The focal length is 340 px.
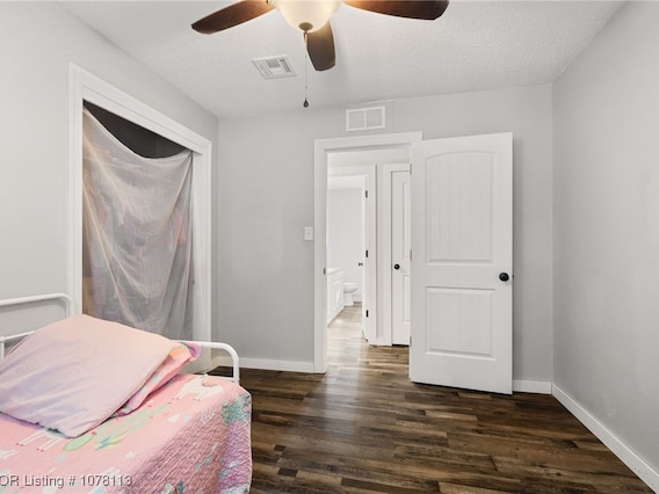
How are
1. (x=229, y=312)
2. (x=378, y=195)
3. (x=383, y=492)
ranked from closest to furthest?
(x=383, y=492) < (x=229, y=312) < (x=378, y=195)

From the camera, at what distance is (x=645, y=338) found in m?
1.70

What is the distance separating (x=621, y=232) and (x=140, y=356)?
97.9 inches

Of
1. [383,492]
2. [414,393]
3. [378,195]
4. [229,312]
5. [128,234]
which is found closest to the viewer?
[383,492]

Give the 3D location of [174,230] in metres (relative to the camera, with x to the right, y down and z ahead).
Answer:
(-1.29, -0.14, 2.77)

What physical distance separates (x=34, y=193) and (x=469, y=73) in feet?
9.34

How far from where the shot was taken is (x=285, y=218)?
125 inches

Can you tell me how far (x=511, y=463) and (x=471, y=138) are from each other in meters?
2.23

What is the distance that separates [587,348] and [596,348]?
0.11 metres

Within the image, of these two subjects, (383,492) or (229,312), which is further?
(229,312)

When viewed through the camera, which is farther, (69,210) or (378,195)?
(378,195)

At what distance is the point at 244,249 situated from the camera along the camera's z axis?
3270 millimetres

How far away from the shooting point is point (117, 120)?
2670 millimetres

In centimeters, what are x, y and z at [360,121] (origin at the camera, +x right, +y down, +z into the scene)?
(27, -113, 301)

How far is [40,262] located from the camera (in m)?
1.65

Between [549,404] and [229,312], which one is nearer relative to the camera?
[549,404]

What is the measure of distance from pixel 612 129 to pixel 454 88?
1173 mm

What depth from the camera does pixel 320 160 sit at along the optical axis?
3091 millimetres

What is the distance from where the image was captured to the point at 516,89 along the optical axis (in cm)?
275

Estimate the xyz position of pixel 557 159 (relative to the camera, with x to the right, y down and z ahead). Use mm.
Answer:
(1764, -679, 2637)

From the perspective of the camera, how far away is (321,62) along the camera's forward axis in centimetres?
184

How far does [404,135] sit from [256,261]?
1.78 meters

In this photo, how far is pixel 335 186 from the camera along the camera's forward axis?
6.79 meters
